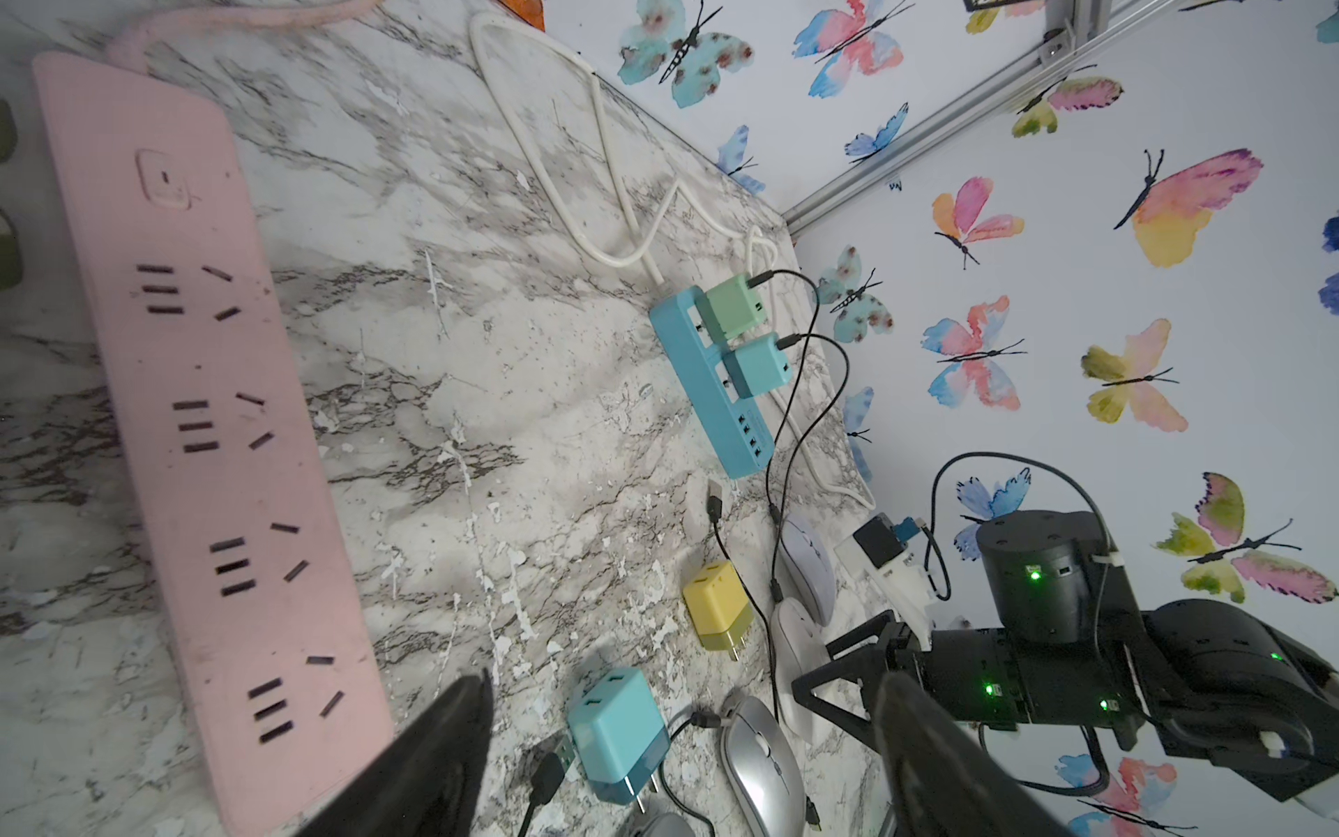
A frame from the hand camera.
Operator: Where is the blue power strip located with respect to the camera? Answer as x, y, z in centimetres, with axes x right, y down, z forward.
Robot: [4.8, -0.5, 39.7]
